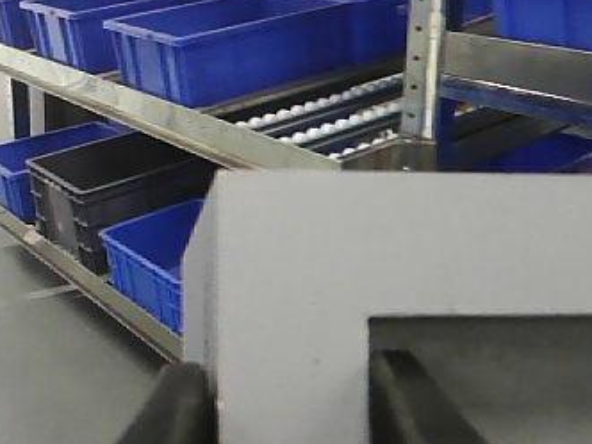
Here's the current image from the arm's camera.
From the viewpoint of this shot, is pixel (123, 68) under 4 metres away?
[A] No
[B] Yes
B
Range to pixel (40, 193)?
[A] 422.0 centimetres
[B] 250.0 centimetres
B
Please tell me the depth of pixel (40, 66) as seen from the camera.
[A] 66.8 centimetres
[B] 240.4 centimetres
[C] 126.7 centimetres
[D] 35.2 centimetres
B
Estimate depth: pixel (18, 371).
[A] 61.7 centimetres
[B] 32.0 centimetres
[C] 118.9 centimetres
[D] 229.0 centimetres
D
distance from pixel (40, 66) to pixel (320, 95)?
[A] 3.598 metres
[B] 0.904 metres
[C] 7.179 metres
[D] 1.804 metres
B
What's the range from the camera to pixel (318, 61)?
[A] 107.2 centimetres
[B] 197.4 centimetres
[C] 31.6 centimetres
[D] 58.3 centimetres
B
